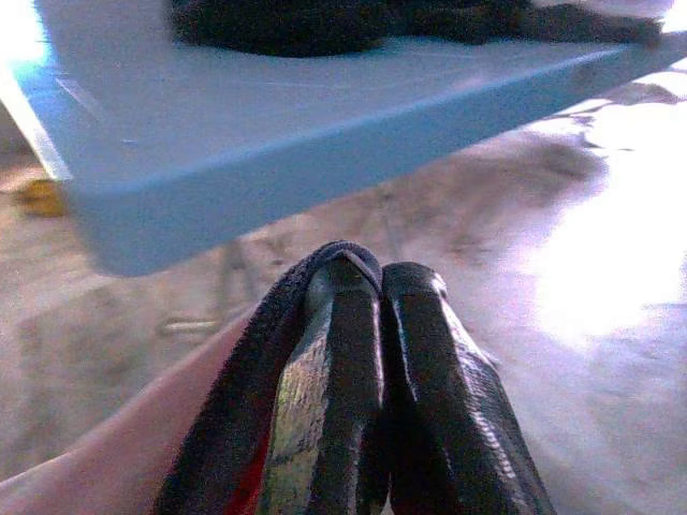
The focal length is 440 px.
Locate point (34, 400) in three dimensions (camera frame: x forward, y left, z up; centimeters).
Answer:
(84.2, 60.7, -27.8)

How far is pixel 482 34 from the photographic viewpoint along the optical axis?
14.57 inches

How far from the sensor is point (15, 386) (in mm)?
859

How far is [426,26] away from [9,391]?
99.1 cm

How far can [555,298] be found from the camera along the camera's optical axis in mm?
1073

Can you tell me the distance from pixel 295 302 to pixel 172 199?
111 millimetres

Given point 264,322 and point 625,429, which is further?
point 625,429

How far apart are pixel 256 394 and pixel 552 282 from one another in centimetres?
118.4

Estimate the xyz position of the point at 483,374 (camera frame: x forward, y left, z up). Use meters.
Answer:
(0.061, -0.019, -0.017)

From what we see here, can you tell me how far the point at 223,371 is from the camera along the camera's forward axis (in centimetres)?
7.3

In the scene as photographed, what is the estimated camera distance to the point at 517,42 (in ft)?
1.246

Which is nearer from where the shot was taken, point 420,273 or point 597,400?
point 420,273

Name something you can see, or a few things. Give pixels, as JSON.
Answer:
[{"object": "pale pink strip", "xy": [119, 450]}]

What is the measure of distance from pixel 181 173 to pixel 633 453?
97.0 cm

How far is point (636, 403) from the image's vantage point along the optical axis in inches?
34.12

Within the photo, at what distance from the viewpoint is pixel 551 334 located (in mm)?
984

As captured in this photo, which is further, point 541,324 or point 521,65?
point 541,324

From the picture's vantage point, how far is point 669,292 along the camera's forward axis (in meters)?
1.102
